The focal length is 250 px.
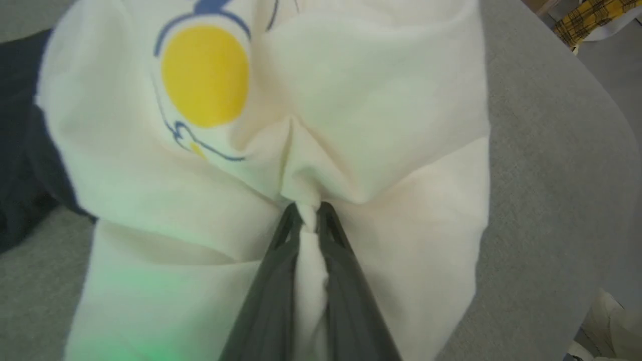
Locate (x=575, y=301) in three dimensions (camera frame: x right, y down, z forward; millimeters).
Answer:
(180, 89, 163)

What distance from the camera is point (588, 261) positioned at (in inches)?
7.01

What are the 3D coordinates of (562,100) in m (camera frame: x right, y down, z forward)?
(0.258, -0.081, 0.251)

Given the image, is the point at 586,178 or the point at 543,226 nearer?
the point at 543,226

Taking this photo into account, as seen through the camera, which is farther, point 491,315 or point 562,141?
point 562,141

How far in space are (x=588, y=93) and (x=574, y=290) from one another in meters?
0.254

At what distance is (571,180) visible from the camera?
20.6 centimetres

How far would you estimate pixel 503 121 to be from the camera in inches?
8.28

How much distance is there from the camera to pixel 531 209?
0.183 metres

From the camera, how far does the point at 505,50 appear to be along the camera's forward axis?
262 mm

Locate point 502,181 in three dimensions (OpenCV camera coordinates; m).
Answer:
(0.139, 0.005, 0.184)

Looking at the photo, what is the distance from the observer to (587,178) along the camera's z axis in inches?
8.39

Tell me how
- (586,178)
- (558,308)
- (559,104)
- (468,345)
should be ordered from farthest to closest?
(559,104) > (586,178) > (558,308) > (468,345)

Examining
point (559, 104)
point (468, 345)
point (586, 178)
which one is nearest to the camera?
point (468, 345)

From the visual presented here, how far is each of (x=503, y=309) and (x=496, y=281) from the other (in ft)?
0.056

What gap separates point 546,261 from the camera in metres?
0.170

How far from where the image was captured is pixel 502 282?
156 millimetres

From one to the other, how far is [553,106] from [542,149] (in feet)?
0.235

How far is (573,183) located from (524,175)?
2.30 inches

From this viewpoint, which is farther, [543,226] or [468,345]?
[543,226]

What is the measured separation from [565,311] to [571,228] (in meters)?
0.066

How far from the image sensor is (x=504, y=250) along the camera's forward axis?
6.47 inches

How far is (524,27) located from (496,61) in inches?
5.08
